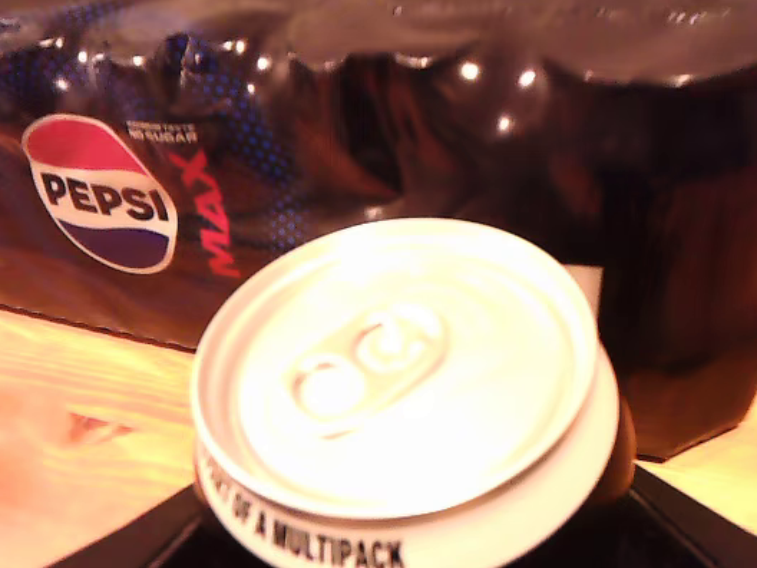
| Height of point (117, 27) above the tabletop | 12.0 centimeters |
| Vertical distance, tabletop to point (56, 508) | 0.0 centimeters |
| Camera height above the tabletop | 18.0 centimeters |
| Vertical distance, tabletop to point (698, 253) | 7.8 centimeters |
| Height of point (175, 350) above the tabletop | 0.0 centimeters |
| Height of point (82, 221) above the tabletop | 6.4 centimeters |
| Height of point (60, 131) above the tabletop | 9.5 centimeters |
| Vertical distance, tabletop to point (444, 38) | 12.0 centimeters |
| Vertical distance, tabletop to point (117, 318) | 1.6 centimeters |
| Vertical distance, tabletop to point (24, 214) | 6.3 centimeters |
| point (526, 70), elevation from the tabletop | 11.7 centimeters |
